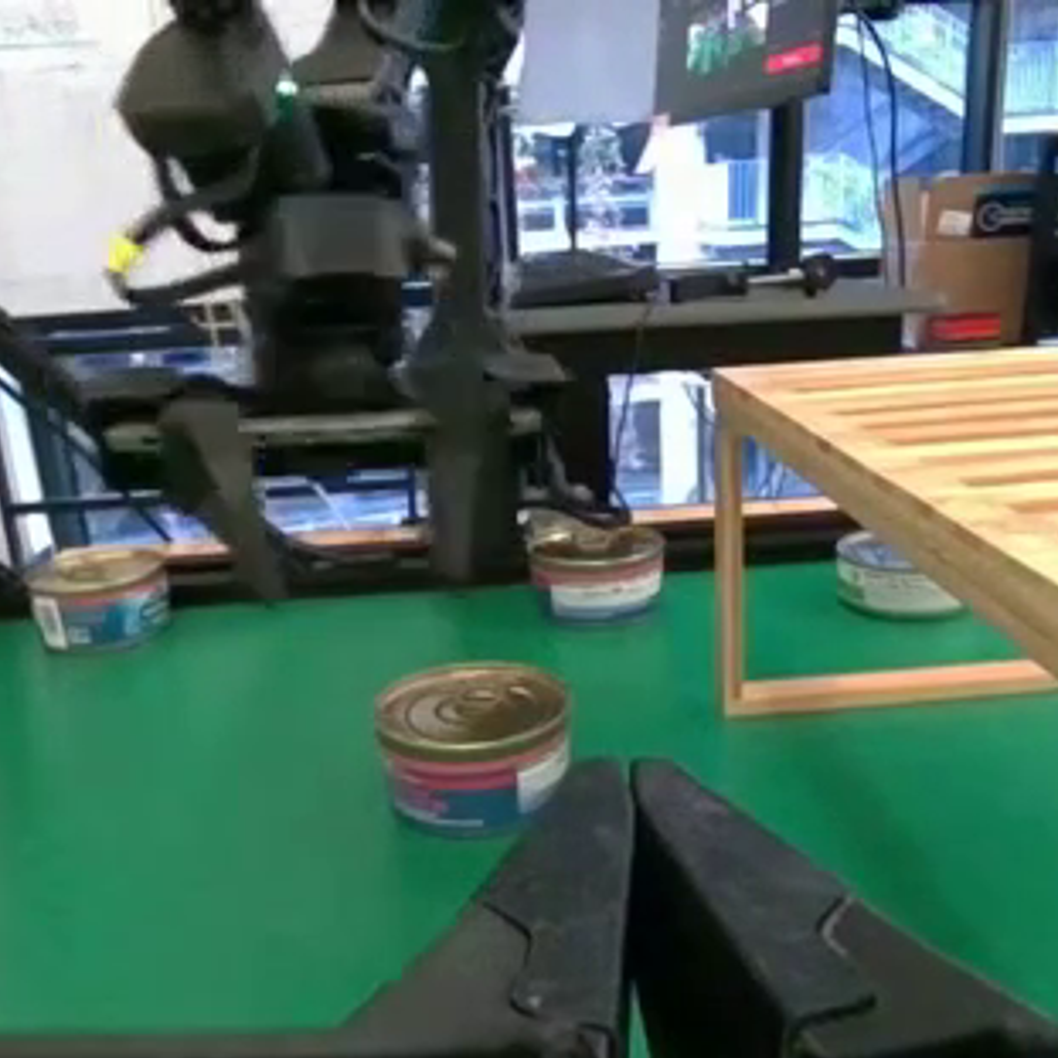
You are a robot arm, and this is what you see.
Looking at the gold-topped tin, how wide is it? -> 79mm.
